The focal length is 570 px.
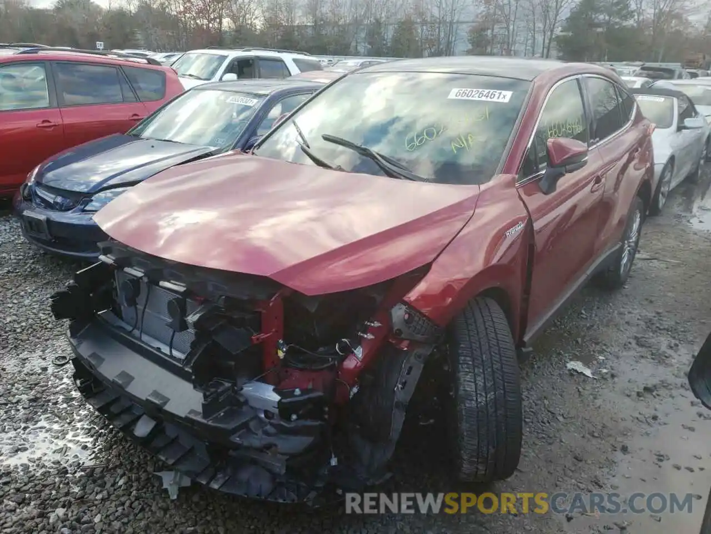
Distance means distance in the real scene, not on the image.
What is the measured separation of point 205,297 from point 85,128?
213 inches

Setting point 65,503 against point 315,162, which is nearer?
point 65,503

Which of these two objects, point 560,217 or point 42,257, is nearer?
point 560,217

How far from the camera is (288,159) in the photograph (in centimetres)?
326

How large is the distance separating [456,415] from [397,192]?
102cm

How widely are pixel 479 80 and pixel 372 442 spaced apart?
2.14 meters

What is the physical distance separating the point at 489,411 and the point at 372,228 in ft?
3.03

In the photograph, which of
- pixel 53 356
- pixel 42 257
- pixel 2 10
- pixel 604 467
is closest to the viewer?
pixel 604 467

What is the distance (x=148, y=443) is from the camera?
238 centimetres

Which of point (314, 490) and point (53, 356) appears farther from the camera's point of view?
point (53, 356)

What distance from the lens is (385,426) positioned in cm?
222

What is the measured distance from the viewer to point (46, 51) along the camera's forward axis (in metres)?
6.88

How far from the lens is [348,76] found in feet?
12.7

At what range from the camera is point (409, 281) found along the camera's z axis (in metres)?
2.30

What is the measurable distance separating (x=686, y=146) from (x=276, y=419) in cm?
818

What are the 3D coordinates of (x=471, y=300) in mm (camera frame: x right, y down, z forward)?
(533, 154, 2609)

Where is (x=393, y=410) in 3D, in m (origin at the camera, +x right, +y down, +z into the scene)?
(0.15, 0.56, 2.22)

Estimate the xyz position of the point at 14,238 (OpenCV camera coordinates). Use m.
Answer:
(-3.39, -0.28, 5.67)

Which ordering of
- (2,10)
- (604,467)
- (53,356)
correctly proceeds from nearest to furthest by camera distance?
(604,467)
(53,356)
(2,10)

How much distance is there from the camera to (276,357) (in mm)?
2203

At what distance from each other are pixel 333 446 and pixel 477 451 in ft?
2.14

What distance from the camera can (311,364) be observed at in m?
2.20

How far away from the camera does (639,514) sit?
264 centimetres
